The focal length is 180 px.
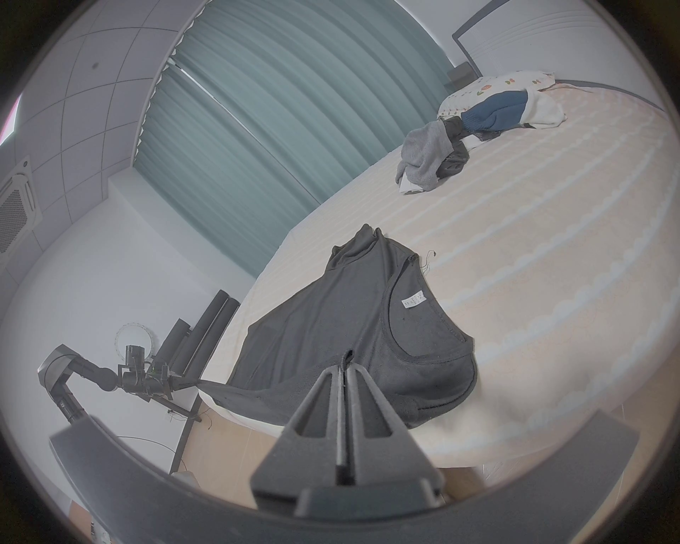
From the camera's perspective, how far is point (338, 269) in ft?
1.46

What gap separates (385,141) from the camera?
1.28 metres

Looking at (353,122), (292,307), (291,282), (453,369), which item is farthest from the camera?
(353,122)

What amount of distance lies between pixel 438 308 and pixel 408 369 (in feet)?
0.27

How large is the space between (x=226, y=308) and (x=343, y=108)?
250.5 cm

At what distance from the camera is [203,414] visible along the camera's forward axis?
55.10 inches

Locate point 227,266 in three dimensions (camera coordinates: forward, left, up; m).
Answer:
(2.370, 1.594, 0.076)

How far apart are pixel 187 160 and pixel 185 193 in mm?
446

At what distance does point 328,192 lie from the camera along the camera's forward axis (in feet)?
5.40

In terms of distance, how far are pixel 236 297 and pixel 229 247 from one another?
70.4 centimetres

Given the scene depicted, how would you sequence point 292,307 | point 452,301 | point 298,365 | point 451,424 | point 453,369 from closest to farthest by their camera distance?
point 451,424 → point 453,369 → point 452,301 → point 298,365 → point 292,307

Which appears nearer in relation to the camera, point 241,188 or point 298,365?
point 298,365

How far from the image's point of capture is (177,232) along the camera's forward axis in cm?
191.8

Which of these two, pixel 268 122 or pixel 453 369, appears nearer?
pixel 453 369

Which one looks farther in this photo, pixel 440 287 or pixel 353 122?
pixel 353 122

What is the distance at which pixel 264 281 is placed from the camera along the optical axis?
100.3 centimetres

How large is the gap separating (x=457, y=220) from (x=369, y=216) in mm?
308

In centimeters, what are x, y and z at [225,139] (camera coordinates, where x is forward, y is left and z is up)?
(135.5, 110.5, 128.9)

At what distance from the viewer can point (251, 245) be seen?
2240 mm

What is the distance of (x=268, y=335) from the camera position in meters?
0.48

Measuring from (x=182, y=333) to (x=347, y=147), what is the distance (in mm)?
2570

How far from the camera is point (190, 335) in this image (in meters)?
1.67

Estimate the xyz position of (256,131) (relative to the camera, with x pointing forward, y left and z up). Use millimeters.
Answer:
(1321, 757, 1276)
